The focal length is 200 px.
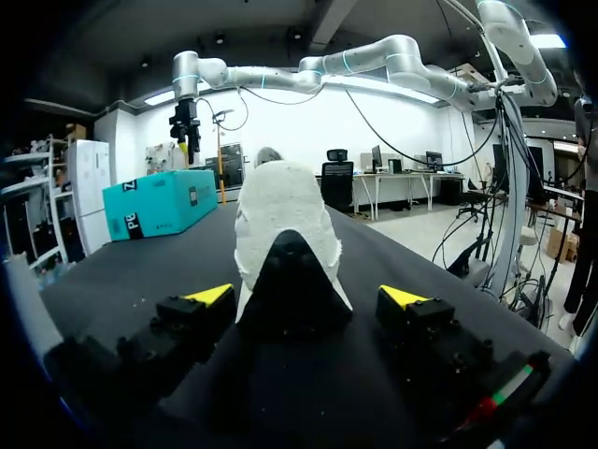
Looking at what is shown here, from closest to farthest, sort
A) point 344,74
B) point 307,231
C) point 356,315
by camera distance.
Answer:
point 307,231, point 356,315, point 344,74

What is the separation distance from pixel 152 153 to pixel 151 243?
3536 millimetres

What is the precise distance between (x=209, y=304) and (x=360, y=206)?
3.772m

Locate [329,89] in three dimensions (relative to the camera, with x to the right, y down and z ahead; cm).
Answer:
(47.2, -237.7, 299.4)

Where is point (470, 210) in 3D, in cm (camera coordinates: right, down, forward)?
(291.2, -17.6, 251.1)

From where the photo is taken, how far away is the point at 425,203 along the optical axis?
386.4 cm

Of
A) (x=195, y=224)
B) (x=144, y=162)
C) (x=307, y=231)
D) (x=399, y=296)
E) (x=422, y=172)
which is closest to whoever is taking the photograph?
(x=399, y=296)

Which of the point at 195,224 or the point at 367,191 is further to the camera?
the point at 367,191

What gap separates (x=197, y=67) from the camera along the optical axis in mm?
452

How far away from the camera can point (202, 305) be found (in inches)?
2.81

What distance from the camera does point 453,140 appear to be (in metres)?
3.565

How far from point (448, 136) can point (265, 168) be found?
557.5cm

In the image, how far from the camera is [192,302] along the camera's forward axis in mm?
71

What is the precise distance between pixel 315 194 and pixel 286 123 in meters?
3.336

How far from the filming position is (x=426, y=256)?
1.676 metres

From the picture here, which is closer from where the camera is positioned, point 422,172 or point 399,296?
point 399,296

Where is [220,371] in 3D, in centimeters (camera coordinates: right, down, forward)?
(-5.3, 9.7, 9.0)

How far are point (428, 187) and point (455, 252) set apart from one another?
2.453 m

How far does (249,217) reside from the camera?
0.117m

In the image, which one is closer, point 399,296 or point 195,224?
point 399,296

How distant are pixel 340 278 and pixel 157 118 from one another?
4038 millimetres

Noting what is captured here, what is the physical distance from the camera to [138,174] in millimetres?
2654

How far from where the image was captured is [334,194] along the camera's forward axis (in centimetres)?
260.0
